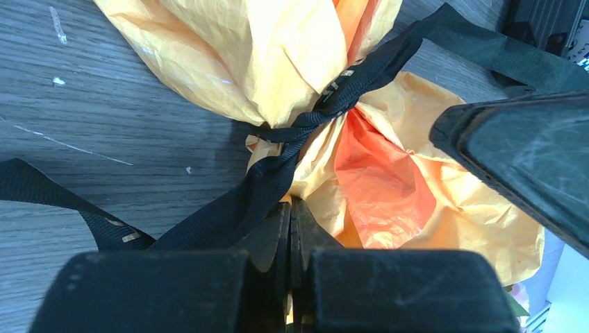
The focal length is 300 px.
The point at [121, 241] is more remote from the camera than the point at [283, 24] by 26 millimeters.
The point at [487, 243] is more remote from the camera than the point at [386, 16] by 78 millimeters.
In this image, the depth of the point at [281, 168] is roughly 121 millimeters.
The segment joining the point at [283, 24] and the point at [121, 241] has a length of 105 millimeters.
In camera coordinates, the point at [255, 166] has a depth of 122 millimeters.
The distance between the camera and the point at [155, 94] comes out to 120 millimeters.
